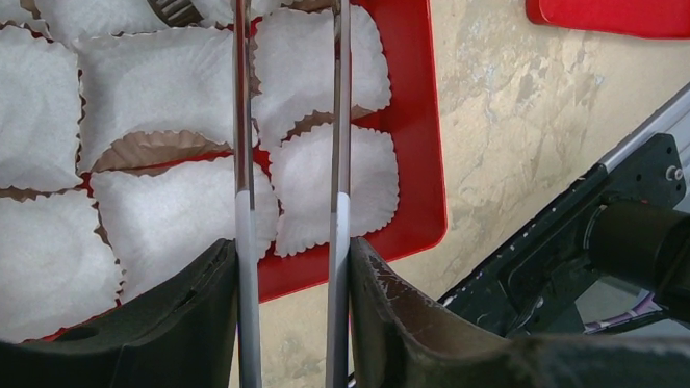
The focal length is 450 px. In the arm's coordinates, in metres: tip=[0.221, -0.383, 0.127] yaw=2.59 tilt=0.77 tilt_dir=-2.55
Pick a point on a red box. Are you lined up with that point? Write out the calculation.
Red box: pixel (394, 2)
Going straight down, the gripper lands at: (232, 192)
Error right in the image ≈ 0.081 m
Error up in the image ≈ 0.100 m
Image right, in the arm's axes = (cos(yaw), sin(yaw)) = (cos(2.59), sin(2.59)) = (-0.852, 0.524)
Image up, in the arm's axes = (-sin(yaw), cos(yaw)) = (-0.524, -0.852)
Move = error right · image right + error up · image up = 0.081 · (-0.852, 0.524) + 0.100 · (-0.524, -0.852) = (-0.121, -0.043) m
Goal = tip + move = (0.221, -0.383) + (-0.121, -0.043) = (0.100, -0.426) m
Length of the move = √((-0.121)² + (-0.043)²) = 0.128 m
Lined up (within 0.02 m)? 0.128 ≥ 0.02, so no
